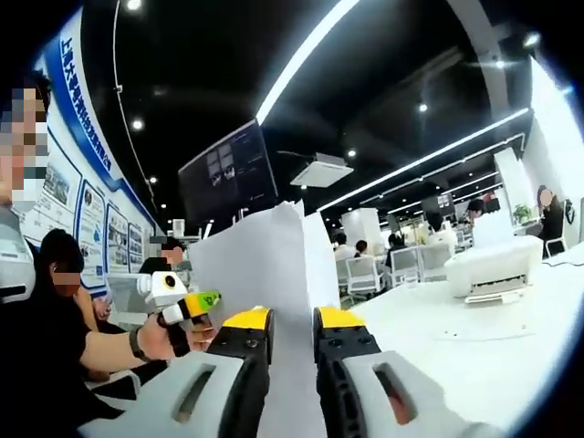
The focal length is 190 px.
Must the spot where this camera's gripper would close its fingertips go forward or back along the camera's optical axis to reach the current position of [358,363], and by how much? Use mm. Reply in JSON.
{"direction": "back", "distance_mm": 76}

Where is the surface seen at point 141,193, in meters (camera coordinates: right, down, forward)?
(-3.260, -0.610, 3.204)

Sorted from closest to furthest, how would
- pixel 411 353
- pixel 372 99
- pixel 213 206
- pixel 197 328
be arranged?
pixel 197 328
pixel 411 353
pixel 213 206
pixel 372 99

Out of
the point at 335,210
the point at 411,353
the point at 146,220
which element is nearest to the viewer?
the point at 411,353

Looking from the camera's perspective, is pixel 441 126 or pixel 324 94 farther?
pixel 441 126

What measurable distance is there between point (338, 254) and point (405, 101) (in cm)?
286.2

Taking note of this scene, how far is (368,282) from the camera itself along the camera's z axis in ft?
9.05

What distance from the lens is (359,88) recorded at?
1967 millimetres

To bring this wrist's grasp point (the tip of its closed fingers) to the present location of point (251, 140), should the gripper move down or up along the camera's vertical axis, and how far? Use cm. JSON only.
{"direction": "up", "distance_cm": 39.9}

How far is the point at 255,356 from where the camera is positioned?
61 millimetres

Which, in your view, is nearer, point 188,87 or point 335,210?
point 188,87

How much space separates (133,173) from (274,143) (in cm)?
273.7

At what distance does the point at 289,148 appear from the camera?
10.375ft

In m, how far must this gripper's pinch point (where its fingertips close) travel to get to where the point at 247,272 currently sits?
0.08

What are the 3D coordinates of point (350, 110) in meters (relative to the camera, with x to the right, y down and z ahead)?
(0.854, -1.626, 2.386)

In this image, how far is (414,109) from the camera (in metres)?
2.23

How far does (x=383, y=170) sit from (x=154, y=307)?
4.78 meters

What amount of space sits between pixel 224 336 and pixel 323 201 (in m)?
5.61

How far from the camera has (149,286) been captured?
24.4 centimetres

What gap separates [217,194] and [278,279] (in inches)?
31.11

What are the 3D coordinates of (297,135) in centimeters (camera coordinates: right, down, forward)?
(7.3, -138.3, 285.9)

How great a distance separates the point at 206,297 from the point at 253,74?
2.32m

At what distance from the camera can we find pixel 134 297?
227mm

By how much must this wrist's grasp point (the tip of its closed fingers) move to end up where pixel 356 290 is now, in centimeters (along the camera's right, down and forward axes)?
(100.7, 103.9, 268.8)

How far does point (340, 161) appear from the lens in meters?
3.35

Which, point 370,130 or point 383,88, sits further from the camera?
point 370,130

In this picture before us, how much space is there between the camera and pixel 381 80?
5.900 feet
